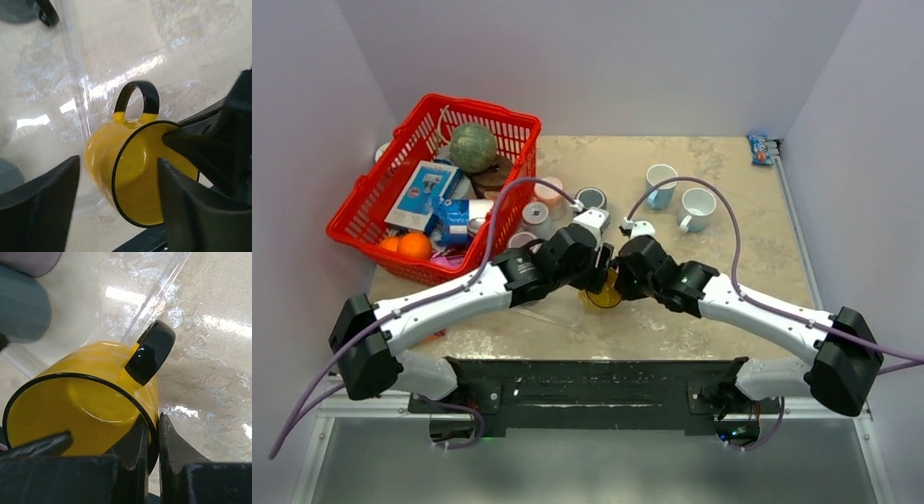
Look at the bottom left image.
Q: Please work out how wide the shiny black loop handle at 149,351 is. Use cm.
A: Roughly 1.5 centimeters.
Q: how long the shiny black loop handle at 149,351 is, in cm?
A: Roughly 3.3 centimeters.
